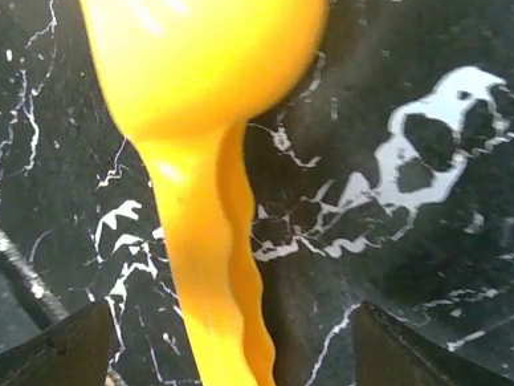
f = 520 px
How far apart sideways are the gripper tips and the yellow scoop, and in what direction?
0.005 metres left
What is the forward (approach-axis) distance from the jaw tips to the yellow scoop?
0.018 metres
